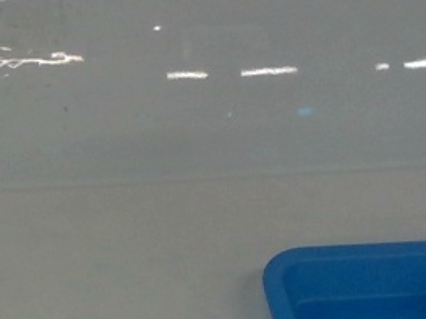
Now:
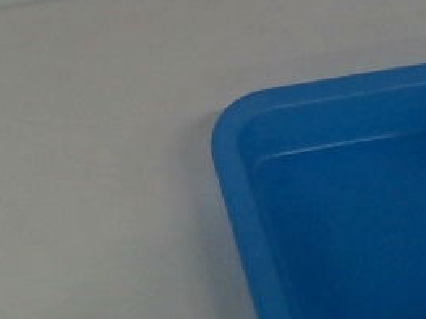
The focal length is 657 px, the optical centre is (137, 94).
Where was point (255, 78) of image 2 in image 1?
[296, 249]
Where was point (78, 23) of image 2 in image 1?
[162, 201]
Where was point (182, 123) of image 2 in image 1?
[239, 274]
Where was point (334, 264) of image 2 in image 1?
out of view
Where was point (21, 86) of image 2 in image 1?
[117, 238]
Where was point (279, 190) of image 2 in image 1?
out of view
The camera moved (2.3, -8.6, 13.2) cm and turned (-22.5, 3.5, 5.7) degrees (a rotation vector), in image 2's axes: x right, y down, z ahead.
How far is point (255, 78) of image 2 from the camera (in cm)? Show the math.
Match in image 1: (296, 249)
Lens distortion: small
Without the rotation = (296, 249) rotated by (22.5, -3.5, -5.7) degrees = (254, -27)
Shift in y = -27 - 78 = -105 px
Pixels from centre = -27 - 94 = -121 px
Depth = (focal length * move down - pixels from centre * move ahead) / shift = (657 * (-8.6) - (-121) * 13.2) / (-105) = (-5650.2 - (-1597.2)) / (-105) = -4053 / (-105) = 38.6 cm
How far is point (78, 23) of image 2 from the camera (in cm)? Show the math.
Match in image 1: (162, 201)
Lens distortion: small
Without the rotation = (162, 201) rotated by (22.5, -3.5, -5.7) degrees = (119, -61)
Shift in y = -61 - 23 = -84 px
Pixels from centre = -61 - 94 = -155 px
Depth = (focal length * move down - pixels from centre * move ahead) / shift = (657 * (-8.6) - (-155) * 13.2) / (-84) = (-5650.2 - (-2046)) / (-84) = -3604.2 / (-84) = 42.9 cm
